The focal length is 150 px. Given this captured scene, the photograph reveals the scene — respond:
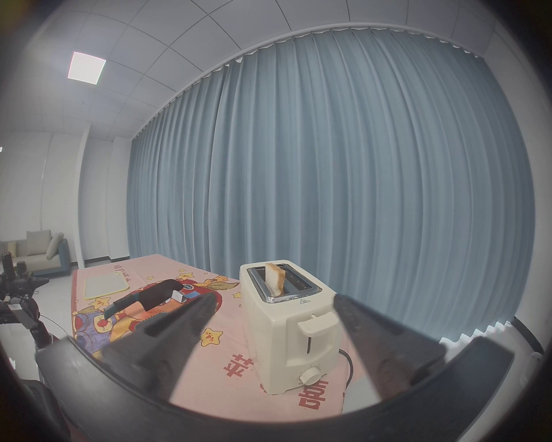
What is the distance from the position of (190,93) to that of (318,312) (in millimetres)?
2609

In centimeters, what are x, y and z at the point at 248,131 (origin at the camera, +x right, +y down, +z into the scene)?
(-22.0, -71.4, 108.5)

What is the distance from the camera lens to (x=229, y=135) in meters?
1.222

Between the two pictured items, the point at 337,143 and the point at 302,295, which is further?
the point at 337,143

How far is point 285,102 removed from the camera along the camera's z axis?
986 millimetres

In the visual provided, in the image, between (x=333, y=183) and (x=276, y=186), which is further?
(x=276, y=186)

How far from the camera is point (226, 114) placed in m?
1.208

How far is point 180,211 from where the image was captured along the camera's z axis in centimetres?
152.6

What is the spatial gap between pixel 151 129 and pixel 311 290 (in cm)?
344.4

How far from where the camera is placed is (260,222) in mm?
1097

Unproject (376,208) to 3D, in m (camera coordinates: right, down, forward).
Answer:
(0.590, -0.072, 0.775)

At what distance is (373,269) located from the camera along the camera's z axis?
794mm

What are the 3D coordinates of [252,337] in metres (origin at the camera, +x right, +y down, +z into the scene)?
(-0.035, 0.175, 0.188)

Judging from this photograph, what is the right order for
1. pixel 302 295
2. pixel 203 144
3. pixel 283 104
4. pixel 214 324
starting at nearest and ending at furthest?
pixel 302 295, pixel 214 324, pixel 283 104, pixel 203 144

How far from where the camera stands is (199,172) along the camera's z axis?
133.6 cm

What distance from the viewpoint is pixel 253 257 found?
113.0cm

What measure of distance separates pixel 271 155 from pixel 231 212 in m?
0.550

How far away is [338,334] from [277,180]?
0.951m

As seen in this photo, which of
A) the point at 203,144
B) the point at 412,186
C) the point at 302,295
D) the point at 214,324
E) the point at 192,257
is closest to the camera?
the point at 302,295

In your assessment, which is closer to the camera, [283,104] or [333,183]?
[333,183]

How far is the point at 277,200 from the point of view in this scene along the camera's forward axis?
101.9 cm

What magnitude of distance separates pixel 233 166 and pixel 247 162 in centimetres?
14.7

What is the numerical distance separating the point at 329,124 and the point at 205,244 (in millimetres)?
1400
